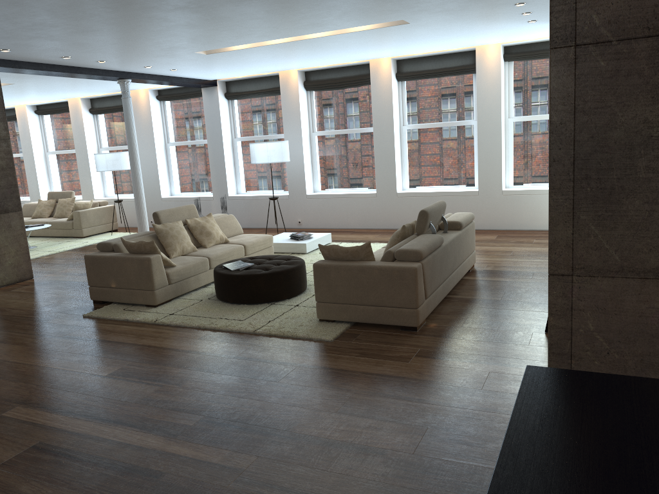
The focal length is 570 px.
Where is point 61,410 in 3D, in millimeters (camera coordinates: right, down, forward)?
(-1843, 1126, 3925)

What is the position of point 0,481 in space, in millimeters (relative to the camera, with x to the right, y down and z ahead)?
(-1794, 1278, 3110)

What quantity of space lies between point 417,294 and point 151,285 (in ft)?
9.79

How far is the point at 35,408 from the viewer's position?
13.1ft

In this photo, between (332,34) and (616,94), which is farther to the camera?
(332,34)

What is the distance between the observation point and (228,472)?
3.05m

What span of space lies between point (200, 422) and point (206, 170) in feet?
30.8

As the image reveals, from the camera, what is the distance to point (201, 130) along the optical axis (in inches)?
484

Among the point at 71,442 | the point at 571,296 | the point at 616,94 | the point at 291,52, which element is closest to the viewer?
the point at 616,94

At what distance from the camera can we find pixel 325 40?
7573mm

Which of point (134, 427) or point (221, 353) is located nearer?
point (134, 427)

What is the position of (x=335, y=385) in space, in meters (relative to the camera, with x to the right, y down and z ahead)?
(0.04, 0.98, 4.03)

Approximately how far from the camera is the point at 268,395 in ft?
12.9

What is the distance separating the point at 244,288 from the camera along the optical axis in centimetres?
608

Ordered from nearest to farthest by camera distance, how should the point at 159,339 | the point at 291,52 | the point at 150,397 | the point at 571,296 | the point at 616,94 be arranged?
the point at 616,94 < the point at 571,296 < the point at 150,397 < the point at 159,339 < the point at 291,52

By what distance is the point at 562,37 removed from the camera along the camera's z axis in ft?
8.02

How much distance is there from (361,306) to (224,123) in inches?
300

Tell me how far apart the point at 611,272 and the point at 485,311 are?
293cm

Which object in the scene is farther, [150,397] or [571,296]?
[150,397]

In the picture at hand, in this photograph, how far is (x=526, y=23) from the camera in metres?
7.34

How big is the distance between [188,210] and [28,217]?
23.7 ft

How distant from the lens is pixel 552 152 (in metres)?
2.55

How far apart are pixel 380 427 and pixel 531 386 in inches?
72.2
